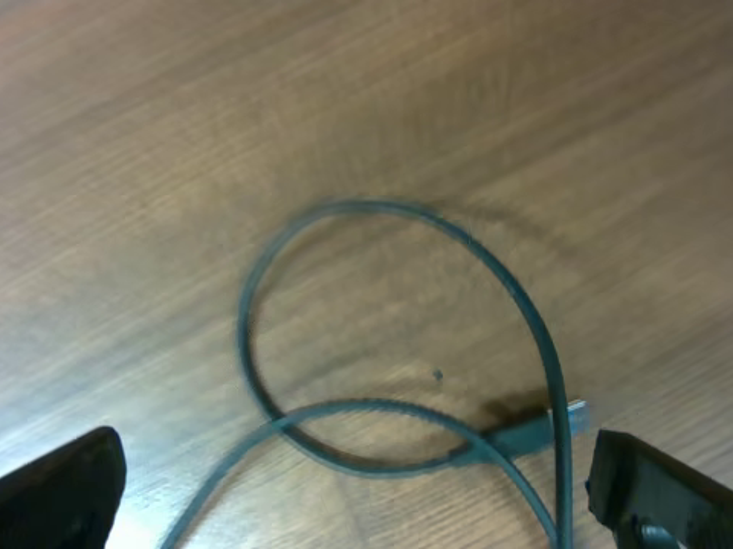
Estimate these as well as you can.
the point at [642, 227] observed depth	191 millimeters.
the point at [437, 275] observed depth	199 millimeters.
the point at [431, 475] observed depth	179 millimeters.
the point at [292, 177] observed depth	221 millimeters.
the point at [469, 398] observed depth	184 millimeters.
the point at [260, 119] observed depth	232 millimeters.
